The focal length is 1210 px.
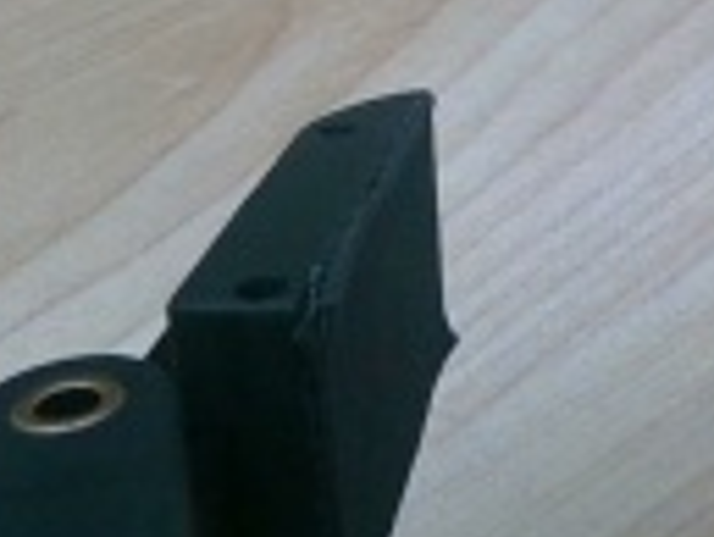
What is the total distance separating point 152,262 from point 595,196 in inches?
2.52

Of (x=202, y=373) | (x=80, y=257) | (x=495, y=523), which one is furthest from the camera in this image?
(x=80, y=257)

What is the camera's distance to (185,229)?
0.185 meters

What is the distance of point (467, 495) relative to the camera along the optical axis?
6.20 inches

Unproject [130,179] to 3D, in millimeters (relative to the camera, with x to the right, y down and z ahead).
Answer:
(-32, -14, 191)

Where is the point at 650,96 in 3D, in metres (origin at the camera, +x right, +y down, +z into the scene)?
(0.046, -0.027, 0.186)

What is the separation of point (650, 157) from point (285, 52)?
62 millimetres

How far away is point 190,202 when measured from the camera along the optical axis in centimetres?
18.7

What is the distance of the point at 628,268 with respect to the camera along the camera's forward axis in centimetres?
17.1

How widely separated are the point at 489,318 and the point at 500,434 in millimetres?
17

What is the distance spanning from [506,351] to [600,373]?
13mm

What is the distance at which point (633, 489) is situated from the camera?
154 millimetres

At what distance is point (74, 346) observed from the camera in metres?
0.177

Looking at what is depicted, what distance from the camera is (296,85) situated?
196 millimetres

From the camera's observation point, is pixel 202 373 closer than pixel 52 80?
Yes

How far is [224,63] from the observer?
20.0 cm

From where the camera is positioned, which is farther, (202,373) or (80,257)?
(80,257)

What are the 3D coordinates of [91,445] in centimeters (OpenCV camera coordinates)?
(-1.4, 1.0, 7.4)

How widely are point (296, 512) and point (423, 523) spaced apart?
77mm

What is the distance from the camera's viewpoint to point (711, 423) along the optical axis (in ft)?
0.514

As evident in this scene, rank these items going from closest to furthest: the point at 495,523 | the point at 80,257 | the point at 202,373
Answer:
the point at 202,373 < the point at 495,523 < the point at 80,257
